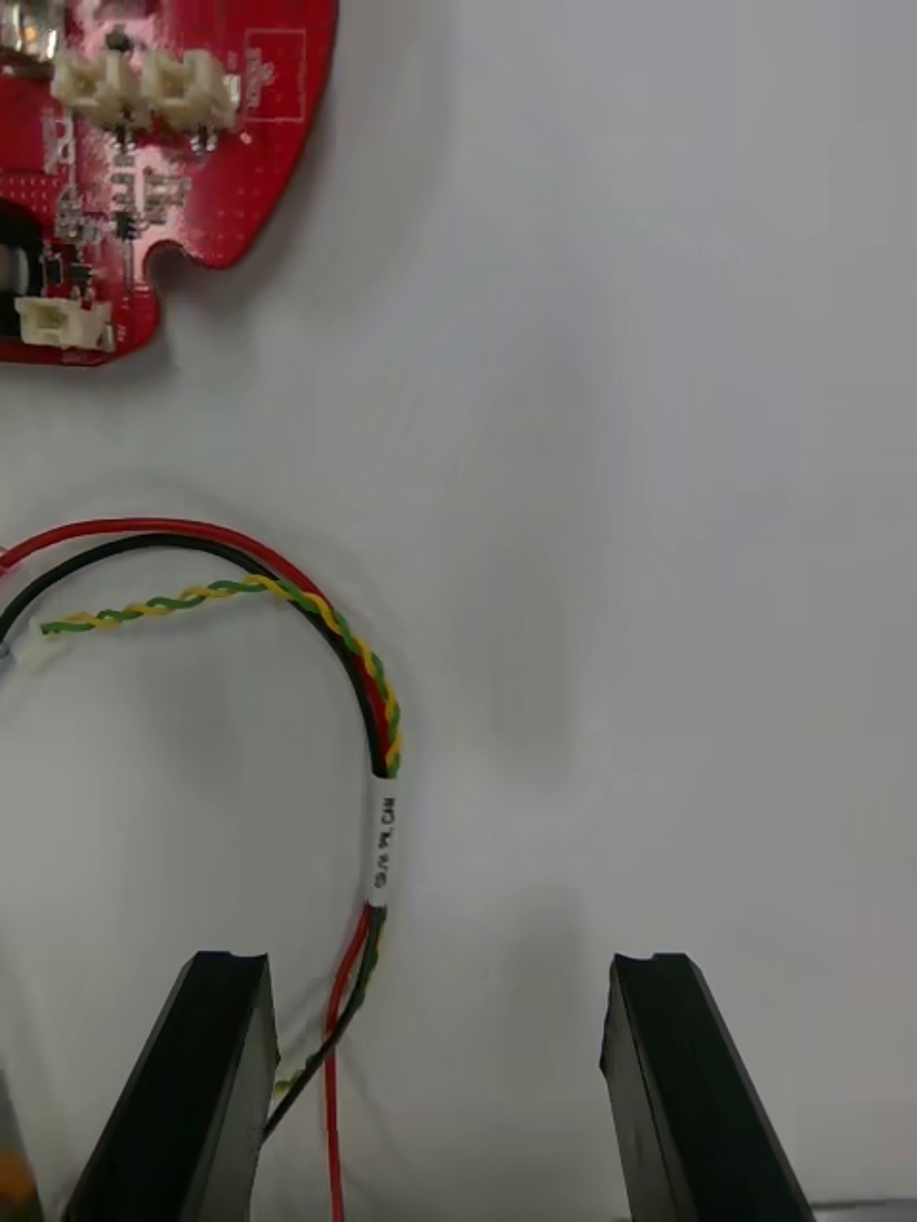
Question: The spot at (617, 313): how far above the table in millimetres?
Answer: 0

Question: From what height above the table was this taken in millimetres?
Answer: 116

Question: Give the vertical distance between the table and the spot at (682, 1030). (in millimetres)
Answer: 42

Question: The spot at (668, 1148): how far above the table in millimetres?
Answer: 57

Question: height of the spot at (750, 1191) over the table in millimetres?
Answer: 62

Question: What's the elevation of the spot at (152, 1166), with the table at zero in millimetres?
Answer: 58

